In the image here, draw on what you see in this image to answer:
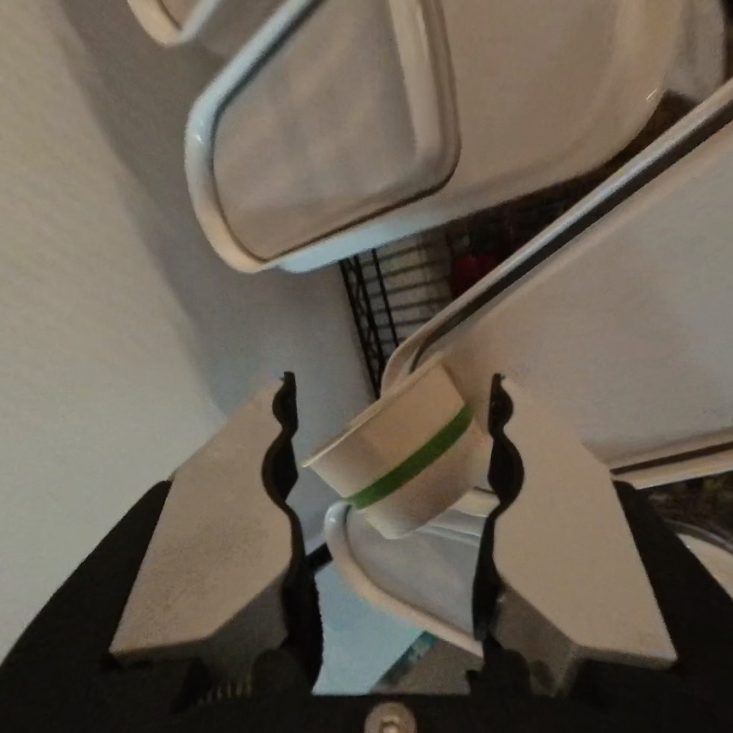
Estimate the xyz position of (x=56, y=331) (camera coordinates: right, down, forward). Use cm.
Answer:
(-26.8, -2.6, 41.0)

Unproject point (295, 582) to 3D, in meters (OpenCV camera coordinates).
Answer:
(-0.011, 0.036, 0.068)

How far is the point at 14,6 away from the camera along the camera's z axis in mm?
414

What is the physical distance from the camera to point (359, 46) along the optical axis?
7.13 inches

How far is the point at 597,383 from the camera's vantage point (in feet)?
0.465

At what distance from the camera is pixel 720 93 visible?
110 millimetres

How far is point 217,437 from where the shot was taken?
0.105 meters

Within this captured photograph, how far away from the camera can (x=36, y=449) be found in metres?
0.392

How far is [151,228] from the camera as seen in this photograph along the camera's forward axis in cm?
46.4

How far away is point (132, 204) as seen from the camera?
17.87 inches

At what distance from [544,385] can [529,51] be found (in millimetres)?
104

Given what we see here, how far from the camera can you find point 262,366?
52.8 cm

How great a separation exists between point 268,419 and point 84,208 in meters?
0.417

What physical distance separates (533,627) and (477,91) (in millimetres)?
165

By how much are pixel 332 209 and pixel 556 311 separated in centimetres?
12.0

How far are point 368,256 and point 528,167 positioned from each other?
436 millimetres

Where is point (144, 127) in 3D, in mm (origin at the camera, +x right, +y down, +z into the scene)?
(-205, -218, 464)
